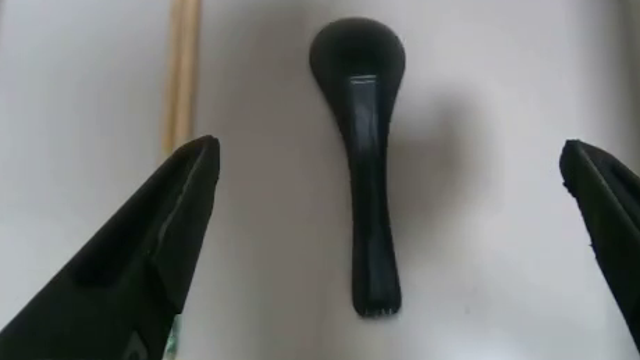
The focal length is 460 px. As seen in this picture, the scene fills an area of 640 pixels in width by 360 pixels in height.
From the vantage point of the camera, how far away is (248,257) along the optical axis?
22.2cm

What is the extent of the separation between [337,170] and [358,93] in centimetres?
4.0

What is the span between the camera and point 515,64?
0.746 feet

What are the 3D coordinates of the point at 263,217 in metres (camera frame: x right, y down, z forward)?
(-0.027, 0.018, 0.224)

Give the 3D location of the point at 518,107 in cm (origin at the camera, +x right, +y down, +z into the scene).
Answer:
(10.2, -3.7, 22.4)

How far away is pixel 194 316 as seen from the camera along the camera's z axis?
0.708 ft

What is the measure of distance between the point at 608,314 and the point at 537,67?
12.6 centimetres

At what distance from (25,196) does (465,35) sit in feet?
0.764

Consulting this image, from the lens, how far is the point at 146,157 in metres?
0.230

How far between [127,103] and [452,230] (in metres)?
0.173

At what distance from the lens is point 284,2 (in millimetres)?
236

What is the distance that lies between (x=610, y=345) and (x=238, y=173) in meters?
0.192

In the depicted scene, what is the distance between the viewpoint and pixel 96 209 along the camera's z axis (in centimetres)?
22.6

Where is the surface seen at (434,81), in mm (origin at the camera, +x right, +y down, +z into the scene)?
(60, -51, 230)

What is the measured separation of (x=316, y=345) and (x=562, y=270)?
12.1 centimetres

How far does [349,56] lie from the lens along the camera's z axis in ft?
0.691

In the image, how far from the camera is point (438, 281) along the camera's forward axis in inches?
8.33

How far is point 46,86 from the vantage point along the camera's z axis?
23.4 cm
